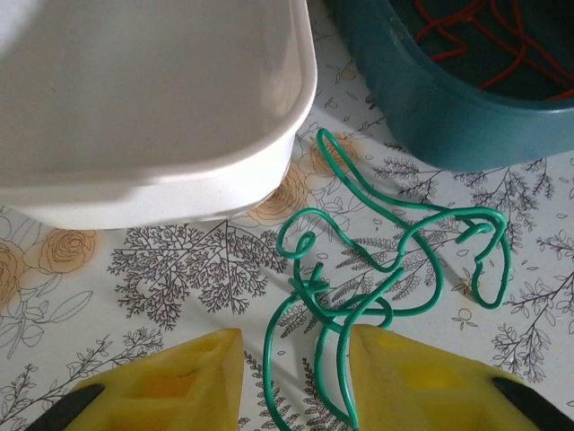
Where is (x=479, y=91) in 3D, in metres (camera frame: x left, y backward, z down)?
(-0.072, -0.132, -0.047)

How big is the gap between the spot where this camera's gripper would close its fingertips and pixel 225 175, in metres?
0.065

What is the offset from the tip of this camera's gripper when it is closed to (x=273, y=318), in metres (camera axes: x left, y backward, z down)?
(0.009, -0.053, 0.009)

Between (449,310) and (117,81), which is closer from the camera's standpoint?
(449,310)

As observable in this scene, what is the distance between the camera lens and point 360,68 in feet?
0.702

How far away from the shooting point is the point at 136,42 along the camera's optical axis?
234mm

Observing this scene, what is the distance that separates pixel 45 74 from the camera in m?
0.208

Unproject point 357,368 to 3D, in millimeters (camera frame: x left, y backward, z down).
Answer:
(-16, -84, 37)

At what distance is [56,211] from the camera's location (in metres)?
0.140

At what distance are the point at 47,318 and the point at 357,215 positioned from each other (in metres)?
0.156

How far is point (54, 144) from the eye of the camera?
194 mm

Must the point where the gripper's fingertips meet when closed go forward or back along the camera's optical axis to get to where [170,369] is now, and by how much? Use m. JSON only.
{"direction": "back", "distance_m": 0.022}

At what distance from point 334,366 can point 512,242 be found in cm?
11.0

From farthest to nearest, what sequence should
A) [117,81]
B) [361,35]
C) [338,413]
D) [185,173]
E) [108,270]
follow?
[117,81], [361,35], [108,270], [338,413], [185,173]

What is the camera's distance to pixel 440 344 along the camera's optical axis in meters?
0.155

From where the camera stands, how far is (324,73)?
22.7 cm

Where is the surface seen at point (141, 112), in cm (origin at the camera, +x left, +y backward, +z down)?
(8.9, -20.8, -6.2)

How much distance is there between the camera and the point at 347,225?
18.0cm

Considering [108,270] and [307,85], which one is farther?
[108,270]

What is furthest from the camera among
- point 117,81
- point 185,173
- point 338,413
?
point 117,81

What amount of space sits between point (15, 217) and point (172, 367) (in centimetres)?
16.4

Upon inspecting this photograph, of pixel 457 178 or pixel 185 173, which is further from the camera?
pixel 457 178

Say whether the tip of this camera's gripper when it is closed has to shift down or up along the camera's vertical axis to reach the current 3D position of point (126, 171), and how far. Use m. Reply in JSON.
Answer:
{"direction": "up", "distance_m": 0.049}

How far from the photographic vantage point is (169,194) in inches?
5.25

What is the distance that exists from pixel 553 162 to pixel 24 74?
0.998ft

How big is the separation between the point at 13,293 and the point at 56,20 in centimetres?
17.8

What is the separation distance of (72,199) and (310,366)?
0.117 meters
